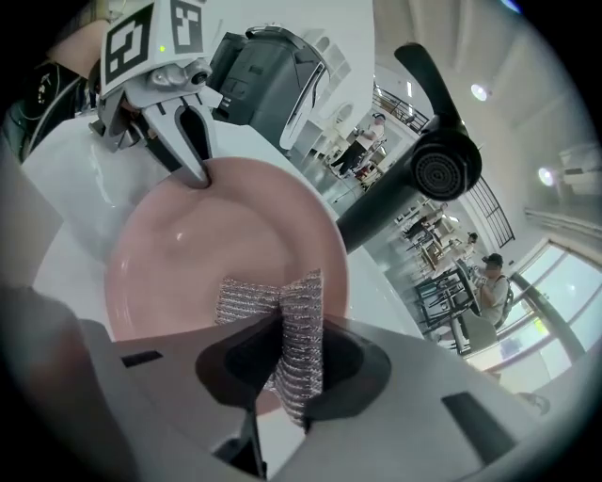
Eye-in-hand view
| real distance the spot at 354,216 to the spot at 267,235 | 86 mm |
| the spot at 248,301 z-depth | 111 mm |
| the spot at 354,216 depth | 124 mm |
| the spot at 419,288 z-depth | 1769 mm |
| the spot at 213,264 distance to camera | 136 mm |
